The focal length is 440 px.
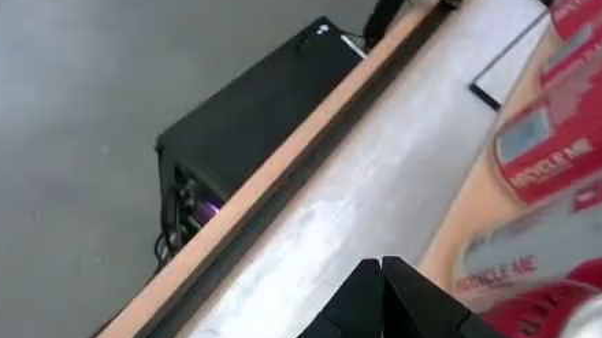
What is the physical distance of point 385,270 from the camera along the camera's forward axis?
9.4 centimetres

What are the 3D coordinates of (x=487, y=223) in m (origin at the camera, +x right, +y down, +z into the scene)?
(0.104, 0.030, 0.237)

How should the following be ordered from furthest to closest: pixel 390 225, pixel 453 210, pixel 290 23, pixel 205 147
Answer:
1. pixel 290 23
2. pixel 205 147
3. pixel 390 225
4. pixel 453 210

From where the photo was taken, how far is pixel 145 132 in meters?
1.23

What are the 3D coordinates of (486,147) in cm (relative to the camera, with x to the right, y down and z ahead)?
(11.4, -1.3, 26.4)

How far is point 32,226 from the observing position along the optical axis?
1.07 metres

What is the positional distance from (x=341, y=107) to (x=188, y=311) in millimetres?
221

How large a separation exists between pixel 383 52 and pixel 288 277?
0.834ft

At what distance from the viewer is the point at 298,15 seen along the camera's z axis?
5.067 feet

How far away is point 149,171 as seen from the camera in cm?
119.2

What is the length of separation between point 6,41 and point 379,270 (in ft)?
4.68

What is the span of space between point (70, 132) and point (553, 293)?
1.24 meters

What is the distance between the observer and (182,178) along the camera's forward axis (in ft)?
2.58

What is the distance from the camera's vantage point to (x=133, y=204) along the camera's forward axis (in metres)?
1.15

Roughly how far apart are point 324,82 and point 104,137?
0.64m

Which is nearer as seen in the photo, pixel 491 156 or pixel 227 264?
pixel 491 156

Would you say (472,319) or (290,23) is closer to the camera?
(472,319)

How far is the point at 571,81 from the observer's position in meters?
0.21

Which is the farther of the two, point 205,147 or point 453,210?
point 205,147

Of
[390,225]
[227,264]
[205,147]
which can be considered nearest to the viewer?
[227,264]

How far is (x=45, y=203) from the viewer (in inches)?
43.13

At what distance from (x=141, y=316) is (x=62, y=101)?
3.533 feet

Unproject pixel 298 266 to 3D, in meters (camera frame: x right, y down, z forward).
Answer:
(-0.001, 0.078, 0.354)
